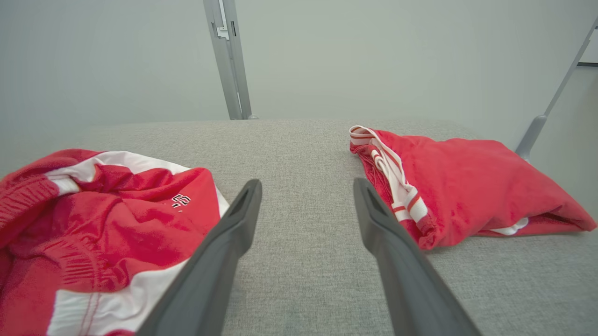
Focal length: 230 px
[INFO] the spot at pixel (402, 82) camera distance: 637 mm
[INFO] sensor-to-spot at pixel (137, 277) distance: 147 mm
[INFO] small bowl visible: NO
